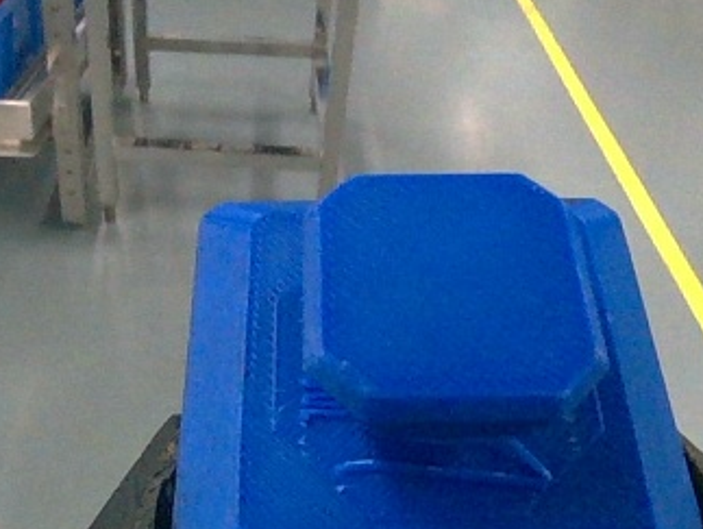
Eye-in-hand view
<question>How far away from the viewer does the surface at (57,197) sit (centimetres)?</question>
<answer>193.1 cm</answer>
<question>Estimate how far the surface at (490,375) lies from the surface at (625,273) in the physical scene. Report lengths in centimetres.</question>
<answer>2.7 cm</answer>
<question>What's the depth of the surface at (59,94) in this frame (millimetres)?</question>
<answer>1643 mm</answer>
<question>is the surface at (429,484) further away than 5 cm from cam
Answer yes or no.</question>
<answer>yes</answer>
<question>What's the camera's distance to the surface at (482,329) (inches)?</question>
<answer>2.6 in</answer>
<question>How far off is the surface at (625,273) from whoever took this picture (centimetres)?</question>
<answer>8.5 cm</answer>
